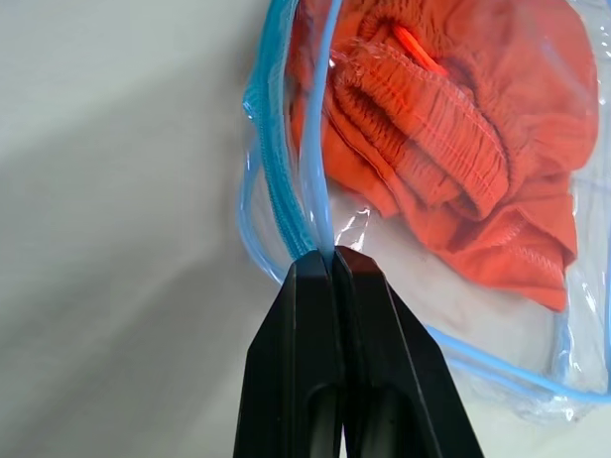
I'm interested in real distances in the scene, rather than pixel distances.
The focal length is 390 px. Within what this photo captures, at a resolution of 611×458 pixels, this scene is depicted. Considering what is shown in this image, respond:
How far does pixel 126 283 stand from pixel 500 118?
0.158 metres

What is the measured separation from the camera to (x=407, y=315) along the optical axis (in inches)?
2.74

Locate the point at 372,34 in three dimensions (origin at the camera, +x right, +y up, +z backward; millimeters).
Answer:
(25, 74, -148)

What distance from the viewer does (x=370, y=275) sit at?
0.077 metres

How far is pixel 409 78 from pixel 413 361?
0.114m

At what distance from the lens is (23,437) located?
10.0 cm

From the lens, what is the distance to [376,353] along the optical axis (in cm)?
6.2

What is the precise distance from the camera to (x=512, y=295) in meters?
0.185

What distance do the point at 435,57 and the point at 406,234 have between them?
0.234ft

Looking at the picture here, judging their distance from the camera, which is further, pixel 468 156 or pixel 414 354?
pixel 468 156

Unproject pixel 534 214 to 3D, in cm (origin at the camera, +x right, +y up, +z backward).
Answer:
(10.2, 0.6, -17.6)

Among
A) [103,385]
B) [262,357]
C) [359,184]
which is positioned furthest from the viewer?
[359,184]

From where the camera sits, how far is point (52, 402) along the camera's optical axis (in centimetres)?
10.5

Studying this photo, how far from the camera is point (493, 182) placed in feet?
0.530

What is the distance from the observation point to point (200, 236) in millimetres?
135

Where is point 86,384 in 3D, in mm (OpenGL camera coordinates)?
(-62, -44, -109)

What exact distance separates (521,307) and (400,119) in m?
0.112

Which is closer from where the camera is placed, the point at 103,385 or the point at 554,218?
the point at 103,385

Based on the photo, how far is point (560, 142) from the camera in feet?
0.603

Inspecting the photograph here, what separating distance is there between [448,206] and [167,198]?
0.110 m

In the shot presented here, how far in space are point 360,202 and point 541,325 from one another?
0.379ft

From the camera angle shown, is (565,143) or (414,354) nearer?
(414,354)

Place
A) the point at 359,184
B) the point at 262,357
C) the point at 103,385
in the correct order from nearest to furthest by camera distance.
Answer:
the point at 262,357, the point at 103,385, the point at 359,184
